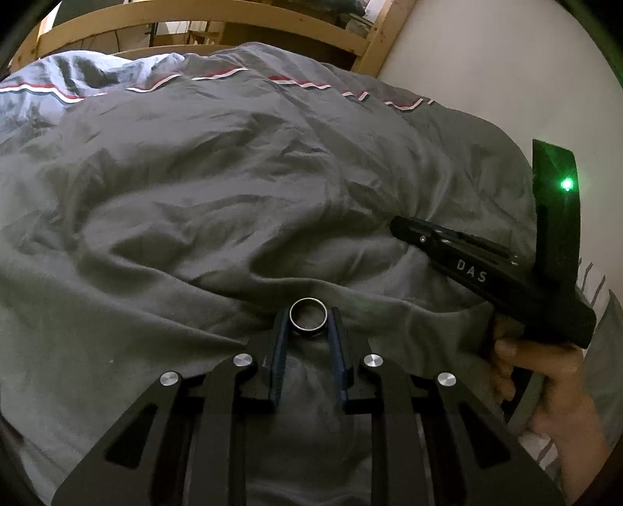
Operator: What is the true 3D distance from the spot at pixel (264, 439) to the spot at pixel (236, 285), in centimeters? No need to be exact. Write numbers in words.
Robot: seven centimetres
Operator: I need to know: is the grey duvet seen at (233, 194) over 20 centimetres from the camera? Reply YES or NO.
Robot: NO
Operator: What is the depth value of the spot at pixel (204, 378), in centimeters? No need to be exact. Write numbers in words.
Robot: seven centimetres
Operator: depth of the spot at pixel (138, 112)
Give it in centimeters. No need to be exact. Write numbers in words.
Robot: fifteen centimetres
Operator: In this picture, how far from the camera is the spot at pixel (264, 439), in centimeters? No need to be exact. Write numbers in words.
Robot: seven centimetres
